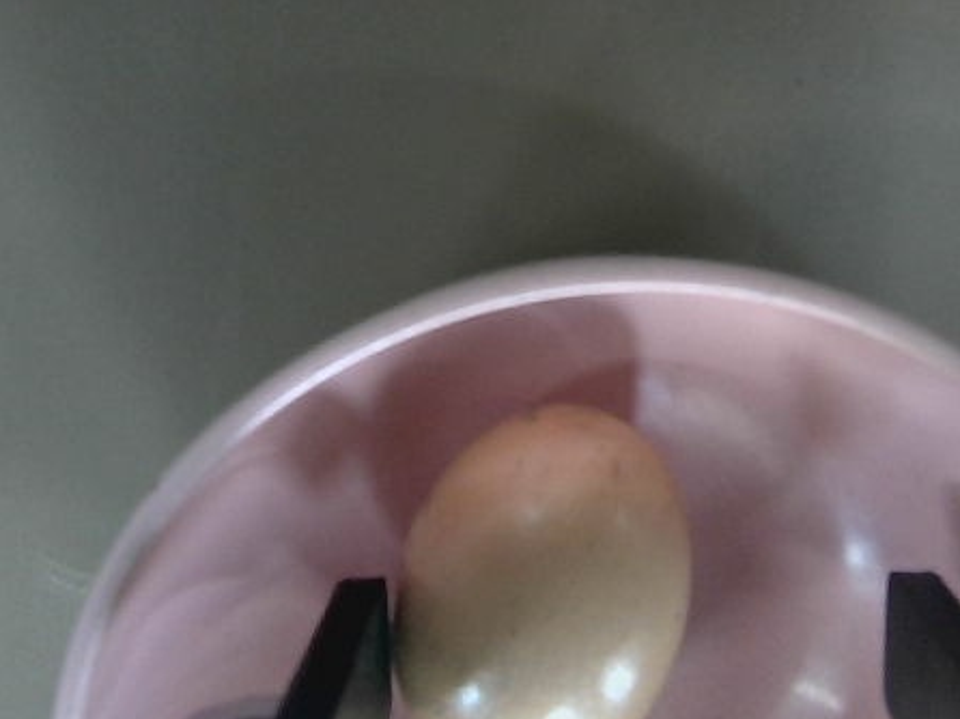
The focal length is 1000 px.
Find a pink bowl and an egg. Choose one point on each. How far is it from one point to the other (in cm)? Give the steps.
Pink bowl: pixel (842, 453), depth: about 16.0 cm
Egg: pixel (541, 603), depth: about 13.3 cm
Offset across the image: about 5.0 cm
Depth offset = 16.0 - 13.3 = 2.7 cm
Total distance = sqrt(offset across the image^2 + depth offset^2) = sqrt(5.0^2 + 2.7^2) = 5.7 cm
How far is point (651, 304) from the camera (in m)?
0.152
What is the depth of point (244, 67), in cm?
15.1
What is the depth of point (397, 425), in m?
0.154
